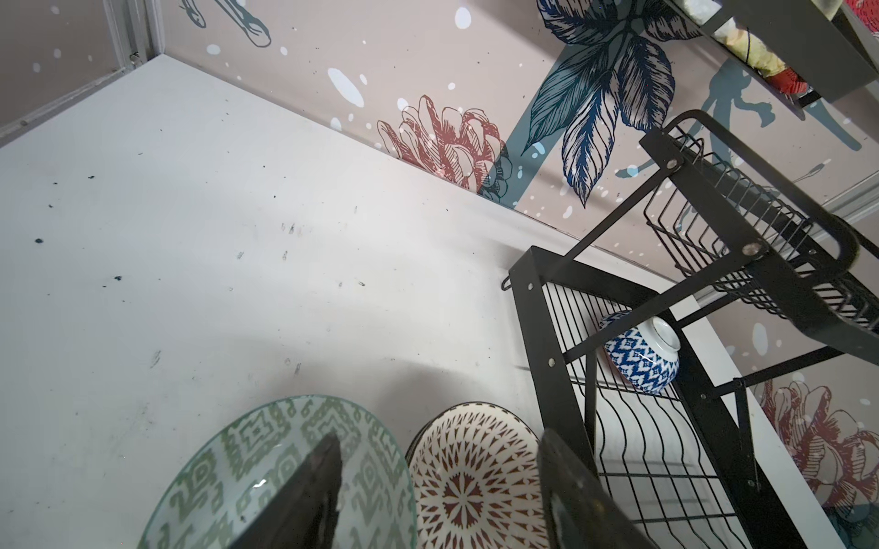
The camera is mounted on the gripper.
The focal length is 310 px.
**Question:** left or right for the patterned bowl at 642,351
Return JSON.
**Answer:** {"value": "right"}

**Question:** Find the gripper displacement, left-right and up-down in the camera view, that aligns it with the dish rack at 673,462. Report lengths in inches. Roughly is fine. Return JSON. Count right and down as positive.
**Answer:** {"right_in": 11, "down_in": 11}

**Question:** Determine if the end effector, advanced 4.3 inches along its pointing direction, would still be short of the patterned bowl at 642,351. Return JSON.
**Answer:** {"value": true}

